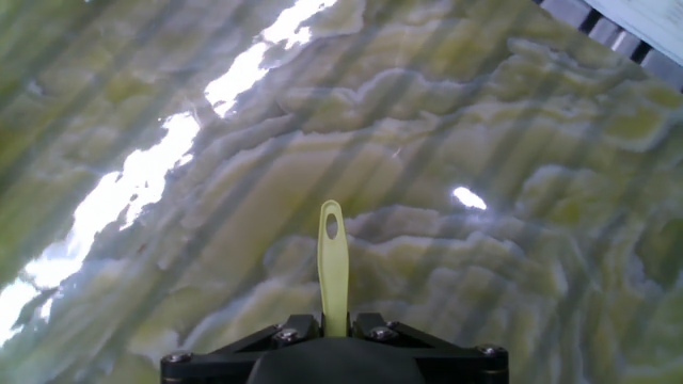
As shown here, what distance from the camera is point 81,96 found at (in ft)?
1.03

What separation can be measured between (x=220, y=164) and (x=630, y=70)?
0.923ft

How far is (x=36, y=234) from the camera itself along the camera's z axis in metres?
0.29

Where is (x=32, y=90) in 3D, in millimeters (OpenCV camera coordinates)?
(-202, -63, 314)

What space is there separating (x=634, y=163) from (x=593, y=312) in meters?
0.10

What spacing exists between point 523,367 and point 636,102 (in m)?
0.19

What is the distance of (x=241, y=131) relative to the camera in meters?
0.31

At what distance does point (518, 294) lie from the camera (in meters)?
0.29

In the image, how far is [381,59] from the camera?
1.074ft

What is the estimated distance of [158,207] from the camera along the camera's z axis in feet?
0.97

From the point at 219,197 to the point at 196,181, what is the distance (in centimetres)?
1.8

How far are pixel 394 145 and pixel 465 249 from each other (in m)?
0.08

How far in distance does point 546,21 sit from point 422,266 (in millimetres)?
195

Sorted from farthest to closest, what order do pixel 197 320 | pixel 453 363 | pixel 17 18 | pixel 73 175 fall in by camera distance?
pixel 17 18 > pixel 73 175 > pixel 197 320 > pixel 453 363

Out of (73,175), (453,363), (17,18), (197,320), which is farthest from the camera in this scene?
(17,18)

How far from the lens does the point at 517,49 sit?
1.090 feet

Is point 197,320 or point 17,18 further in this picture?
point 17,18

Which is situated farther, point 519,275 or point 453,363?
point 519,275

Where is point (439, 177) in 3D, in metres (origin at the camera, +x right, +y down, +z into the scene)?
(0.060, -0.006, 0.306)

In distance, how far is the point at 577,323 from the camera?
283 mm

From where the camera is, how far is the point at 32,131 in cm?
30.6

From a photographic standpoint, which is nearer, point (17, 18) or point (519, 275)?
point (519, 275)

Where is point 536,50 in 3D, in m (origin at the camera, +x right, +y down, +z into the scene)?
(0.131, -0.094, 0.332)
